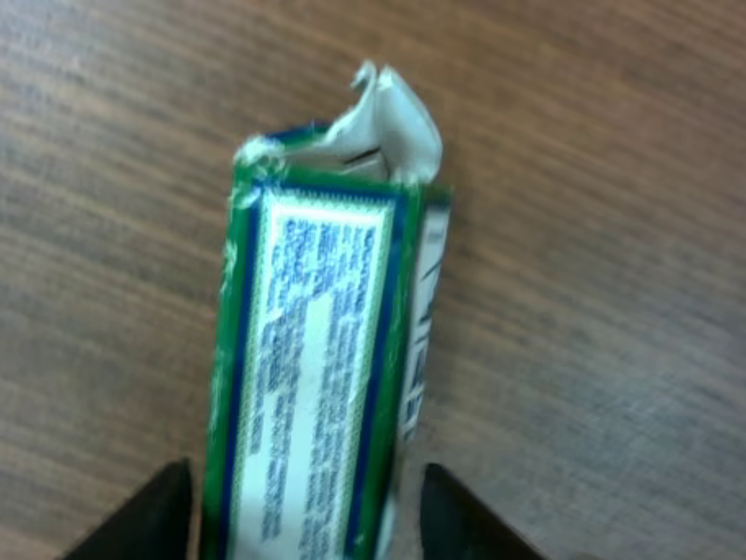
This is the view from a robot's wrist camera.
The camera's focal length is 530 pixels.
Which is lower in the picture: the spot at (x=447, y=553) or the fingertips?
The spot at (x=447, y=553).

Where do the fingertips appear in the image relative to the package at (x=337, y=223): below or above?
Below.

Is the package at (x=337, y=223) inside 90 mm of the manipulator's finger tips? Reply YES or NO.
YES.

